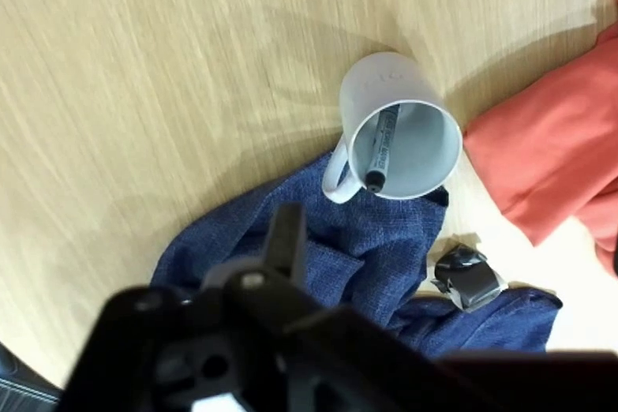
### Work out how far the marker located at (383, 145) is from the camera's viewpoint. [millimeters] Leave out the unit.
467

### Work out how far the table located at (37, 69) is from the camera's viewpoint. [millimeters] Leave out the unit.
508

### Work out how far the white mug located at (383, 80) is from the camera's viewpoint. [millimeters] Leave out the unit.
460

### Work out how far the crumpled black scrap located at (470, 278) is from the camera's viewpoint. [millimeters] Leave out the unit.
619

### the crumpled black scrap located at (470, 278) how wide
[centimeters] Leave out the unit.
5.9

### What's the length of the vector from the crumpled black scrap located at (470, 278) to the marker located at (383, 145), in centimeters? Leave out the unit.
23.0

